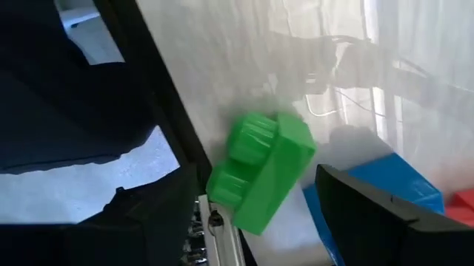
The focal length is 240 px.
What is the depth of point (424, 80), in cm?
13.1
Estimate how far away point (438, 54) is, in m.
0.124
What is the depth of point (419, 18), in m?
0.116
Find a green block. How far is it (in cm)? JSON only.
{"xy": [270, 144], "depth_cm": 11.5}
